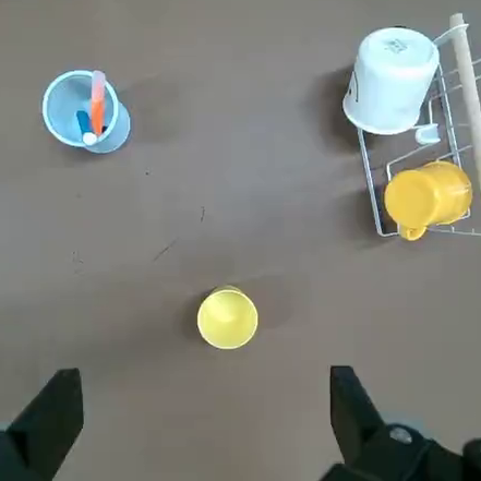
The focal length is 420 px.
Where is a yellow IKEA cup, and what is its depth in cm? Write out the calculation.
Pixel: (431, 194)
Endpoints: (390, 214), (468, 178)
Span in the image = √((468 − 390)² + (214 − 178)²) = 86 px
Actual span ≈ 9.3 cm
Depth = focal length × actual span ÷ span in the image = 420 × 9.3 ÷ 86 = 45.4 cm
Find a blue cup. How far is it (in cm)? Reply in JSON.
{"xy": [68, 94], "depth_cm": 52.8}
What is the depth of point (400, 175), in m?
0.47
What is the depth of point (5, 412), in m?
0.62
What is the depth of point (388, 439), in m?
0.10
